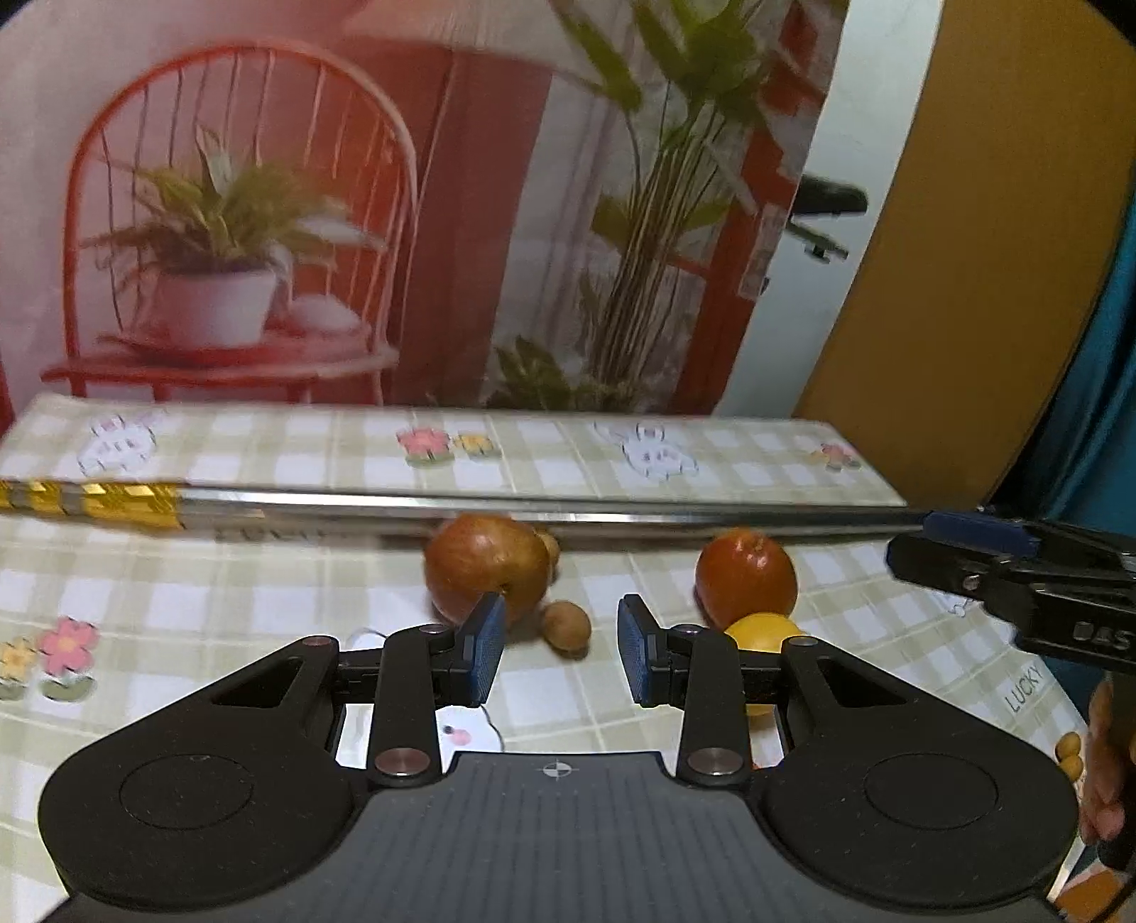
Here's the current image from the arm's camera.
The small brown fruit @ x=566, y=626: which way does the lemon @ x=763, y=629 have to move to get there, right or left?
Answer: left
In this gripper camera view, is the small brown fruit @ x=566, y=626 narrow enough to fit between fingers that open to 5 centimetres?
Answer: yes
